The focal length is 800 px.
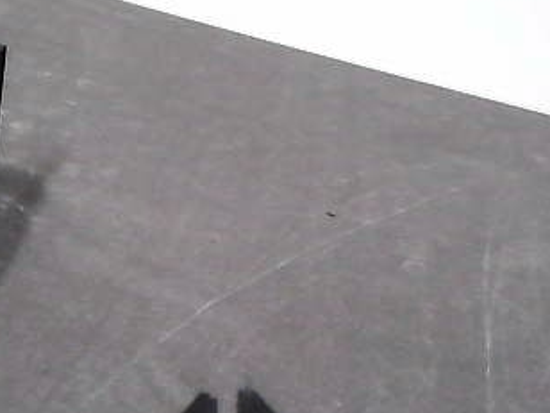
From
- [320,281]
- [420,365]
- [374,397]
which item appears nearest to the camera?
[374,397]

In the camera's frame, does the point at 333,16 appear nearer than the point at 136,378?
No

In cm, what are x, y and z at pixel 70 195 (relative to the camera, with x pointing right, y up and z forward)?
(-10.5, 0.6, 40.7)

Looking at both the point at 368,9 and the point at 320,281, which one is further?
the point at 368,9

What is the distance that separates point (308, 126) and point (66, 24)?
0.208 metres

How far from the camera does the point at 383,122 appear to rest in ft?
2.037

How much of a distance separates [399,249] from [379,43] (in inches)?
12.17

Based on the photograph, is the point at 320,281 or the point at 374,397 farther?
the point at 320,281

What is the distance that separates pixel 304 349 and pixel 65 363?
4.17 inches

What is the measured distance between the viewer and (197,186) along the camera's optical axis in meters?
0.455

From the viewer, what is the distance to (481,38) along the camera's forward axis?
2.332 feet

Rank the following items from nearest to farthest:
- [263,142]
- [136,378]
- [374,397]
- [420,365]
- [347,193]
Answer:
[136,378]
[374,397]
[420,365]
[347,193]
[263,142]

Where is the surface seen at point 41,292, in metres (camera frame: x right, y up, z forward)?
(-0.099, -0.037, 0.336)

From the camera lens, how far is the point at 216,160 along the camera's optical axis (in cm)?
48.8

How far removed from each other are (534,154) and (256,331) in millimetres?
379

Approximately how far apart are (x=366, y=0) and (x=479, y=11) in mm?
95

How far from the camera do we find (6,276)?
1.112ft

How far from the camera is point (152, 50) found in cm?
62.1

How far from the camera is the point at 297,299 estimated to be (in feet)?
1.264

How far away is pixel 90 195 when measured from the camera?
1.354 feet

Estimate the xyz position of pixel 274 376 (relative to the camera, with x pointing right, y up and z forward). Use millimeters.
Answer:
(0, -70, 333)

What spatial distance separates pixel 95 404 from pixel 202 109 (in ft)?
0.968

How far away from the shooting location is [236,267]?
1.296 feet
